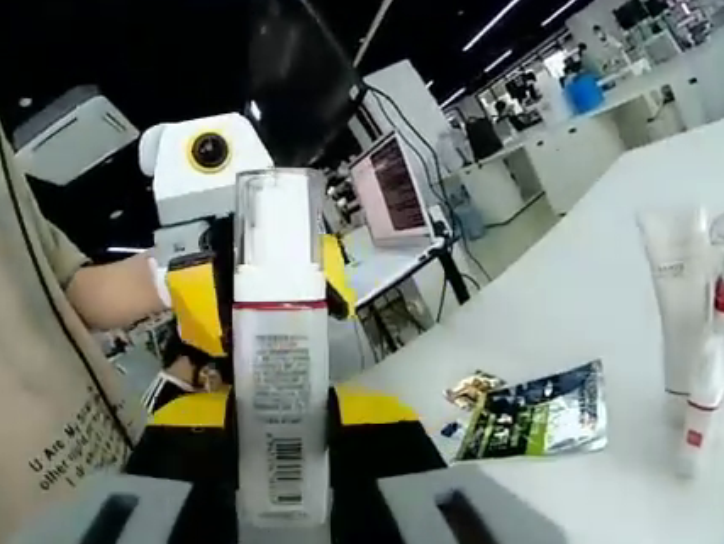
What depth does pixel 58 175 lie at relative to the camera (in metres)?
2.147

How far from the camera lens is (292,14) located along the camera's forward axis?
0.509 m

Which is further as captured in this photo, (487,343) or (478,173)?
(478,173)

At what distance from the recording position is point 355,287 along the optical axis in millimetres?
742

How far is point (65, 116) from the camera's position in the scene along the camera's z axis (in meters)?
1.648

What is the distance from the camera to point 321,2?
2.520 metres

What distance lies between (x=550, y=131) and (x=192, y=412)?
3083mm

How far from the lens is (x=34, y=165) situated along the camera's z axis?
1.802 metres

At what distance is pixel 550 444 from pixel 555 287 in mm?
335

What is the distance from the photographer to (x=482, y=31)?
4205mm

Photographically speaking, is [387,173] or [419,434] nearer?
[419,434]

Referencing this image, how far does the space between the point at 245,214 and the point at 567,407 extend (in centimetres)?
35.9

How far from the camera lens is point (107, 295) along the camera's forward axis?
0.324m

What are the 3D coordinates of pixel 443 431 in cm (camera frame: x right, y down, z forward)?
(10.4, 18.9, 39.0)

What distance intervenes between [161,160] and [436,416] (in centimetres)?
41.4

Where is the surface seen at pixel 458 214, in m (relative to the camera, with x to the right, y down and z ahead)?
(1.091, -0.611, 3.846)

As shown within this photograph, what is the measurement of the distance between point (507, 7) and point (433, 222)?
5.082 meters

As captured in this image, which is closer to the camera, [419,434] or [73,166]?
[419,434]

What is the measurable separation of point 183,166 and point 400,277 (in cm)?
52.8

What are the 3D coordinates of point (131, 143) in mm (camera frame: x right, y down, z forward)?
(-2063, -1157, 2588)

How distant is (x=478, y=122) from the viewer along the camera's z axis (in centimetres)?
340.4

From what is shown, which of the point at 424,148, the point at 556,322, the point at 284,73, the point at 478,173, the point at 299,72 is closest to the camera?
the point at 556,322

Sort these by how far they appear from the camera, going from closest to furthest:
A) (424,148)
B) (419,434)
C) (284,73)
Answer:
(419,434) < (284,73) < (424,148)
